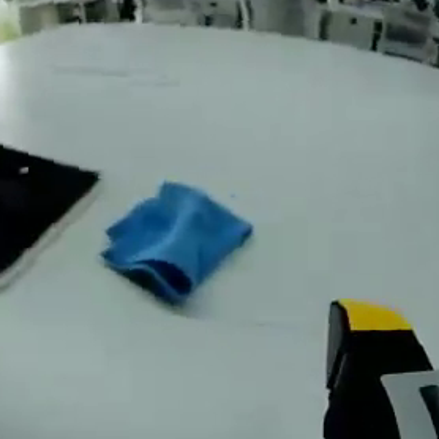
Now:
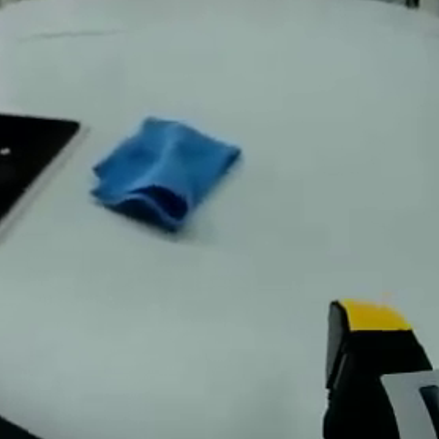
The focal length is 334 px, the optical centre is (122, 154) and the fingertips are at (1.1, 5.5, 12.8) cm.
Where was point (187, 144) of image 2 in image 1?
[202, 217]
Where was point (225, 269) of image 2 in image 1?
[224, 346]
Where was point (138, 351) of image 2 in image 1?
[130, 413]
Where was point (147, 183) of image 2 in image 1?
[155, 257]
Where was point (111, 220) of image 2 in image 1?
[118, 284]
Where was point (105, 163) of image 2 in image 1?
[118, 226]
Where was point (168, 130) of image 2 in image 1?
[185, 199]
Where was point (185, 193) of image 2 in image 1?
[191, 270]
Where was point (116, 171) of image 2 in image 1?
[127, 235]
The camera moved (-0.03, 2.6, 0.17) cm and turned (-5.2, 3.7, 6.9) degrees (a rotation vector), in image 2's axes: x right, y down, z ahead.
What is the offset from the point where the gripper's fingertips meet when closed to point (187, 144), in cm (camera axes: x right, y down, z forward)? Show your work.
In image 1: (202, 217)
Lens distortion: small
With the camera's turn undone = (202, 217) rotated by (5.2, -3.7, -6.9) degrees = (184, 177)
Disparity in y = 177 - 144 = 33 px
Pixels from centre = 177 - 154 = 23 px
Depth = (focal length * move down - pixels from centre * move ahead) / disparity = (334 * 2.6 - 23 * 0.17) / 33 = (868.4 - 3.91) / 33 = 864.49 / 33 = 26.2 cm
Right of the camera = (x - centre x) * depth / focal length = (187 - 122) * 26.2 / 334 = 5.1 cm
Down from the camera = (y - centre y) * depth / focal length = (144 - 154) * 26.2 / 334 = -0.8 cm
Offset = (right, down, depth) - fingertips = (5.1, -0.8, 26.2) - (1.1, 5.5, 12.8) = (4.0, -6.3, 13.4) cm
Between the fingers? no
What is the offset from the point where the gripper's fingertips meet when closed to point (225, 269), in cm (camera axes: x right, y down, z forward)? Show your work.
In image 1: (224, 346)
Lens distortion: too large to triangulate
Depth ~ 18.5 cm
Right of the camera ~ 6.2 cm
Down from the camera ~ 6.9 cm
Offset = (right, down, depth) - fingertips = (6.2, 6.9, 18.5) - (1.1, 5.5, 12.8) = (5.1, 1.4, 5.7) cm
Between the fingers? no
